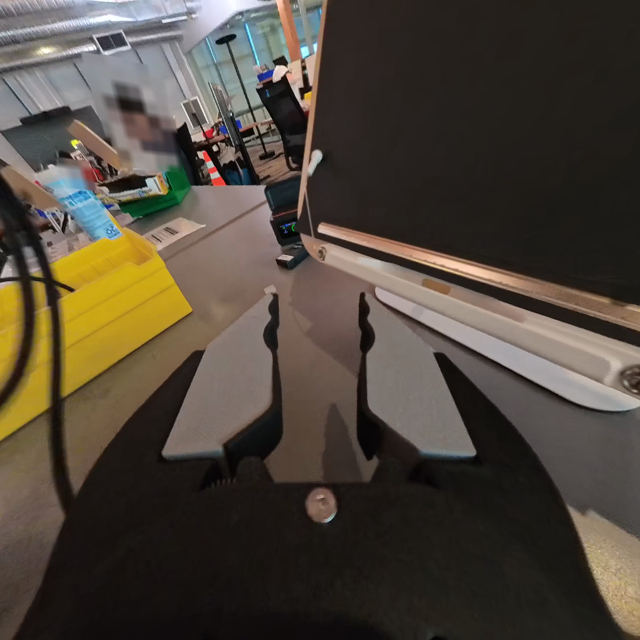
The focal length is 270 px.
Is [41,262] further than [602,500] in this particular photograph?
Yes

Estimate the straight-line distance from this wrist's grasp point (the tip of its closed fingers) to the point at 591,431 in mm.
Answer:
186

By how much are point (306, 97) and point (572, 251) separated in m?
3.359

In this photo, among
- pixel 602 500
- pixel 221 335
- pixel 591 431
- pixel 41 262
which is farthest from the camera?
pixel 41 262

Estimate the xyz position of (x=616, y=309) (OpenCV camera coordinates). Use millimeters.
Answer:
(120, -4, 108)

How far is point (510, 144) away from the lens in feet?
0.428

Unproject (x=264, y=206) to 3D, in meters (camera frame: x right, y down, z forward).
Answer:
(-0.143, -0.295, 0.695)

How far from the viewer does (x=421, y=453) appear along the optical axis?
2.46 inches

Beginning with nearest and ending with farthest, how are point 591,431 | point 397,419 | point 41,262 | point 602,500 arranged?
point 397,419
point 602,500
point 591,431
point 41,262

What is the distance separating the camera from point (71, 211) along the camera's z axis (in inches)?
28.40

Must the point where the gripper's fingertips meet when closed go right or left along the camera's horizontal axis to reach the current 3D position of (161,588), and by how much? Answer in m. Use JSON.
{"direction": "left", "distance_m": 0.023}

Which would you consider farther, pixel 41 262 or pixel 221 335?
pixel 41 262

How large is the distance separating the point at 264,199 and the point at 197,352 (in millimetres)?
731

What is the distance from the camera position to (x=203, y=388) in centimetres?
7.8

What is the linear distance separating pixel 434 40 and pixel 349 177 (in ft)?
0.285

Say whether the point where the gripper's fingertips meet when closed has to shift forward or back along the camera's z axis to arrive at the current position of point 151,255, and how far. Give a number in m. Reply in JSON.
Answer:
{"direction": "forward", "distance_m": 0.232}

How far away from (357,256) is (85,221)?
892 millimetres

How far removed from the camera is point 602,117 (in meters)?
0.107

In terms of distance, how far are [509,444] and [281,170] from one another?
5203mm

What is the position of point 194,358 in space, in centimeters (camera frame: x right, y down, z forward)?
(-4.2, 1.3, 8.9)

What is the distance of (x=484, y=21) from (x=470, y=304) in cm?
14.1

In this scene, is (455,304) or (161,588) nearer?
(161,588)

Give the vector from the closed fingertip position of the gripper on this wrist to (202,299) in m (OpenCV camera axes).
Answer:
(-0.183, -0.018, 0.267)

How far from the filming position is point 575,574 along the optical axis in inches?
1.77

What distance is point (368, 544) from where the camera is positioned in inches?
1.76

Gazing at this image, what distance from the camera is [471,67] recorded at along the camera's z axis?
14.0cm

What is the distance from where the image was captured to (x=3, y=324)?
40.5 cm
